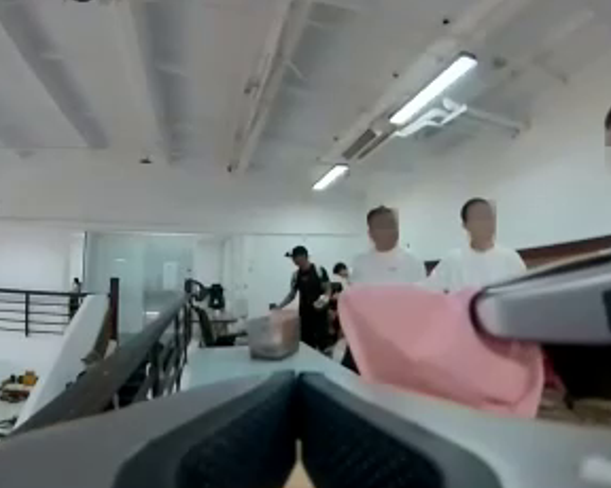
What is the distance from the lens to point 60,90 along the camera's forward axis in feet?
11.176

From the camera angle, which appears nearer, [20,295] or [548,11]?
[548,11]

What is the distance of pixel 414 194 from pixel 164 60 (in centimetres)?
450.0

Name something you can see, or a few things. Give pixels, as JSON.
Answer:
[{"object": "cloth", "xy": [444, 346]}]

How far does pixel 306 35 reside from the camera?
2.833 meters

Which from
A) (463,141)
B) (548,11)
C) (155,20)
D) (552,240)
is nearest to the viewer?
(548,11)

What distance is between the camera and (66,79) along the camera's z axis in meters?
3.255

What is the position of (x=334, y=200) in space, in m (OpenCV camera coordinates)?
(0.621, -0.932, 6.823)

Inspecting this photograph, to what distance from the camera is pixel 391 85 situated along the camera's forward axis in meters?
3.479

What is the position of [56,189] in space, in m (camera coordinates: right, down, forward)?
(-4.740, -0.950, 5.072)

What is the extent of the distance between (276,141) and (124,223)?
10.744 ft

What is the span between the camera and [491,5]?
201.9 cm

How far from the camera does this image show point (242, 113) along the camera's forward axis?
4410mm

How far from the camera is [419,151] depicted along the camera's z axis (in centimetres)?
517.8

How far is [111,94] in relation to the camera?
3.765 metres

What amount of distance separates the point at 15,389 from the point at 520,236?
10.907 m

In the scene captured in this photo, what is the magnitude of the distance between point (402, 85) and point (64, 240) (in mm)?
6228

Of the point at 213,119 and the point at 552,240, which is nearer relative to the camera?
the point at 552,240
